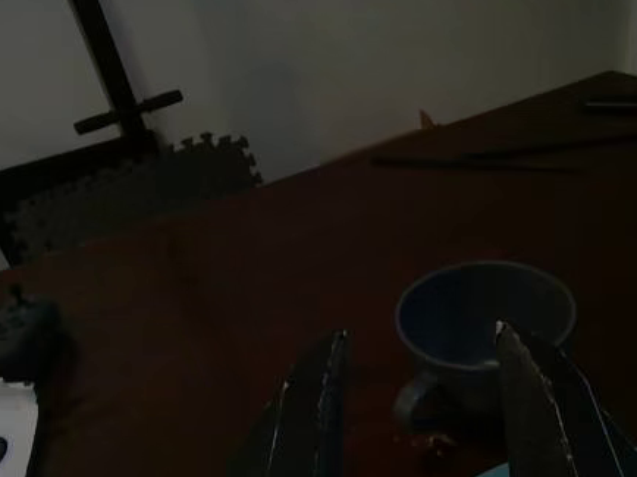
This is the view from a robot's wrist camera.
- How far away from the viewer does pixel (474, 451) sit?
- 12.1 inches.
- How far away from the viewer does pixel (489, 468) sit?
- 11.6 inches.
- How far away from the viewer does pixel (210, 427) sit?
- 14.4 inches.
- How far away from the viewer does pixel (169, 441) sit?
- 14.4 inches.
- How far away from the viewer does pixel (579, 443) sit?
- 2.8 inches.
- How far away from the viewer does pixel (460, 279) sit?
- 13.9 inches.
